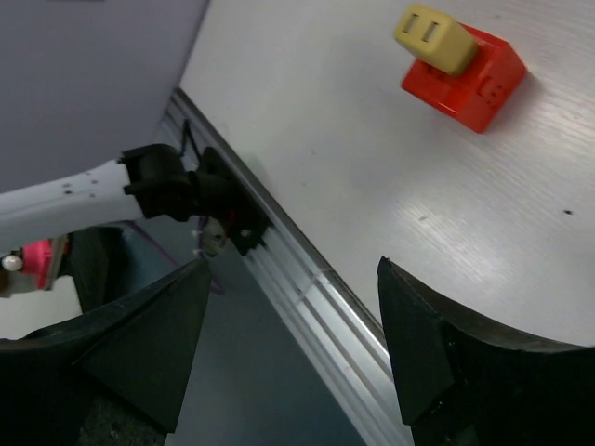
Input: the yellow plug less than 10 centimetres from the end effector fingertips
True or false?
Output: false
Input: the red block less than 12 centimetres from the end effector fingertips
True or false?
Output: false
